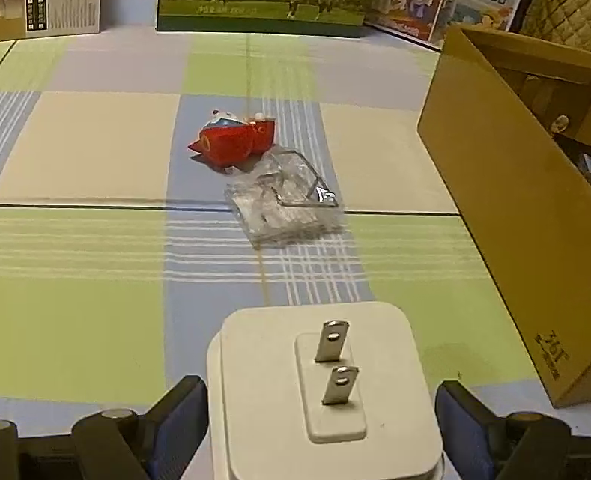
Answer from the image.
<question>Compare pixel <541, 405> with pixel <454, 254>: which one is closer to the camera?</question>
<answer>Pixel <541, 405>.</answer>
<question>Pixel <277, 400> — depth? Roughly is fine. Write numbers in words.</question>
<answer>Thirteen centimetres.</answer>
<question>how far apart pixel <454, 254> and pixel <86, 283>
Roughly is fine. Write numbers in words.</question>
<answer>Twenty-eight centimetres.</answer>
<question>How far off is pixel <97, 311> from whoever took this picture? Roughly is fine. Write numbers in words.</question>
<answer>Thirty-four centimetres.</answer>
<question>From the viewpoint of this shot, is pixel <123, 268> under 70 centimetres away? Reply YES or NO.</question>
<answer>YES.</answer>
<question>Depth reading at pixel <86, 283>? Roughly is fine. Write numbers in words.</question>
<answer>Thirty-six centimetres.</answer>
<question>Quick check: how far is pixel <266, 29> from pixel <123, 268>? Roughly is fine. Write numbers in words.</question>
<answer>Forty-three centimetres.</answer>
